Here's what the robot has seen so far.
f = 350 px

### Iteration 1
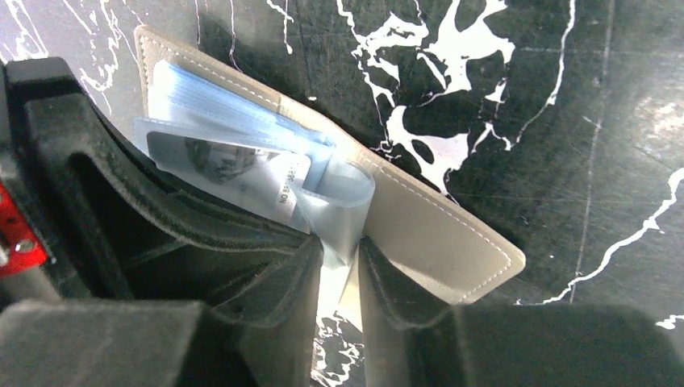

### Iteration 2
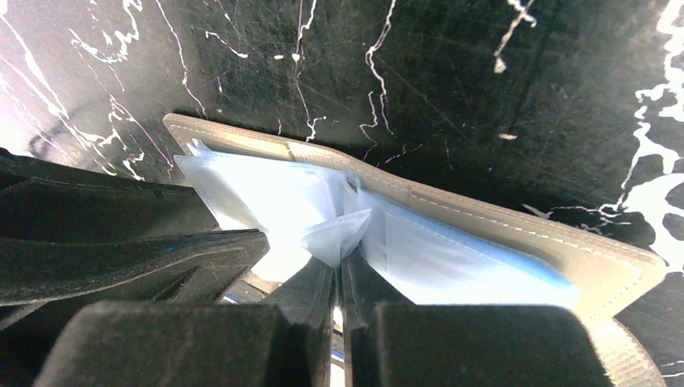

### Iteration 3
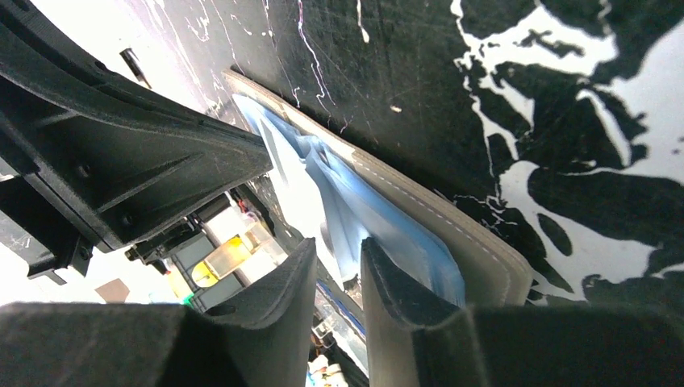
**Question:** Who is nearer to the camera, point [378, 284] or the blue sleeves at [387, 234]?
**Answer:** point [378, 284]

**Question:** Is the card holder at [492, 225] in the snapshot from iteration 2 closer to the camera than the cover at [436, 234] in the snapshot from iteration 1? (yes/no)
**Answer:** yes

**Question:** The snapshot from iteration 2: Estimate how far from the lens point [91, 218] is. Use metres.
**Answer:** approximately 0.122 m

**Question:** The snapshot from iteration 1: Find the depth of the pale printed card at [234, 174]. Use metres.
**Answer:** approximately 0.127 m

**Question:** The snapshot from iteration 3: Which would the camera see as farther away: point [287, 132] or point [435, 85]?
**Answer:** point [287, 132]

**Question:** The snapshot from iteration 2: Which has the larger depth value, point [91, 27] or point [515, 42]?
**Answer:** point [91, 27]

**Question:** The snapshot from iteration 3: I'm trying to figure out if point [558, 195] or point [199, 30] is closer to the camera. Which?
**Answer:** point [558, 195]

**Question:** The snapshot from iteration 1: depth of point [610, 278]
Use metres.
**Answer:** approximately 0.109 m

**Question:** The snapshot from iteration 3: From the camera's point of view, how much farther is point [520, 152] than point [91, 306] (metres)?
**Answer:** approximately 0.028 m

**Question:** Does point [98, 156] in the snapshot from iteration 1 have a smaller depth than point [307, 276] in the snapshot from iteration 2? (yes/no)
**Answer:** yes

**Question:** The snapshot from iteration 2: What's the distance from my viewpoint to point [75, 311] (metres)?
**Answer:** approximately 0.096 m

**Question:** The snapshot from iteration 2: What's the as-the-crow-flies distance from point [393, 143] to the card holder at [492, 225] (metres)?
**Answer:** approximately 0.035 m

